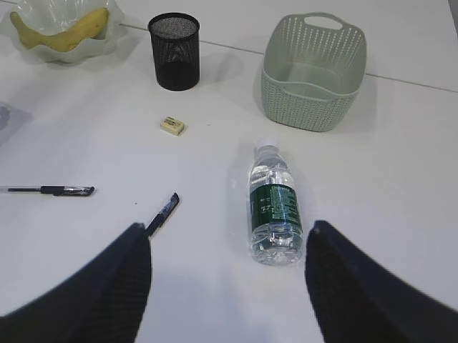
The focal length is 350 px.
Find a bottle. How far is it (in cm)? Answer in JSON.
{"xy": [275, 242], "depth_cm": 39.2}
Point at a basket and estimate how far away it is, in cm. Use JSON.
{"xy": [313, 67], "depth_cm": 68.4}
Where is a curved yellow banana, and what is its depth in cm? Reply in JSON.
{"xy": [91, 24], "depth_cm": 68.8}
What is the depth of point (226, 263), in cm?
42.6
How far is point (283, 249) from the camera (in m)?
0.392
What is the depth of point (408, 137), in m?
0.578
